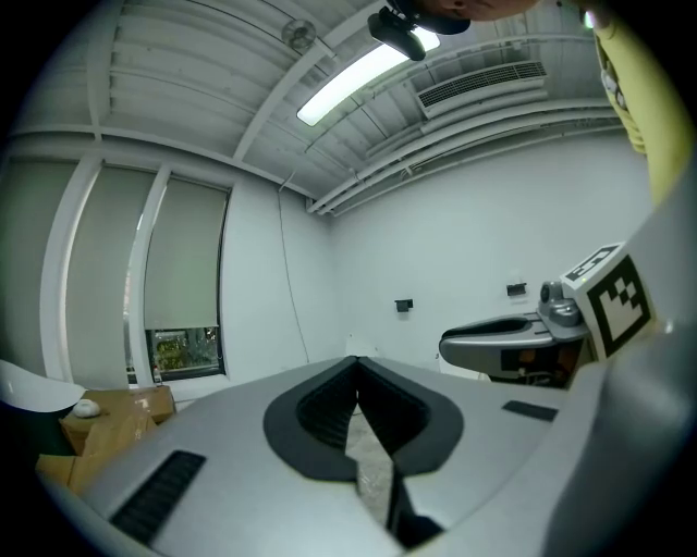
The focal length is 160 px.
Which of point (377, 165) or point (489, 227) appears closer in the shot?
point (489, 227)

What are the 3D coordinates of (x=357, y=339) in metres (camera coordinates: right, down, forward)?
(0.071, 0.714, 1.799)

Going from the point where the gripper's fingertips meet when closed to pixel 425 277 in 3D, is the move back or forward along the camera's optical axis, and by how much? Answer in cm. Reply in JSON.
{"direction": "forward", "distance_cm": 157.9}

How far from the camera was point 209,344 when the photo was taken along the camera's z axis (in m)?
1.318

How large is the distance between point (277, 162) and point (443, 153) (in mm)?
1974

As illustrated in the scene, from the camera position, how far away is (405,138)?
4.510ft

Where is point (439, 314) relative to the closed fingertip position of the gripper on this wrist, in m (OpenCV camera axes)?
(0.906, 0.339, 1.461)

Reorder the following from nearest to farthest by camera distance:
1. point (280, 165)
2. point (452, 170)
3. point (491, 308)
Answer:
point (491, 308), point (452, 170), point (280, 165)

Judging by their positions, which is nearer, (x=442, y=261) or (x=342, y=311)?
(x=442, y=261)

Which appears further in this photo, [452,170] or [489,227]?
[452,170]

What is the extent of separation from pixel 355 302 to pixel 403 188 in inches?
64.07

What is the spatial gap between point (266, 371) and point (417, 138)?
115.65 inches

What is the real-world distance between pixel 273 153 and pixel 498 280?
2753 mm

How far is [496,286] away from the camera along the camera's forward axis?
1.255 metres

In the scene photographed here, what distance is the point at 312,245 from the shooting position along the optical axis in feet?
7.509

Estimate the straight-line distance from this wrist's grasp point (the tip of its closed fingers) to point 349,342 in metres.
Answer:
1.863

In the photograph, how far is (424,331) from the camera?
165.3cm

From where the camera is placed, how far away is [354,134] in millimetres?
1481

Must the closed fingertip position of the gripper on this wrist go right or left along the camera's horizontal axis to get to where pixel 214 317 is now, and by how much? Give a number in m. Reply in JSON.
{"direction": "left", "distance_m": 1.353}

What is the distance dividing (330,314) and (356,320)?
0.393m

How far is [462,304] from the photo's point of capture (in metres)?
1.443

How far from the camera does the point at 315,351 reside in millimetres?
1998

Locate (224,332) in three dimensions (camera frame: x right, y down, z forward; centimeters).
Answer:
(-119.7, 52.2, 129.0)

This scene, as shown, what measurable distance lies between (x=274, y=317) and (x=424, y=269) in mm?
1722

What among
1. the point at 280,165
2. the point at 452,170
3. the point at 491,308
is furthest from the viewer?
the point at 280,165

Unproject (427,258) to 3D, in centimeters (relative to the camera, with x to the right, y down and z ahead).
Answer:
(82.3, -20.7, 168.4)

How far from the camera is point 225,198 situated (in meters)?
1.550
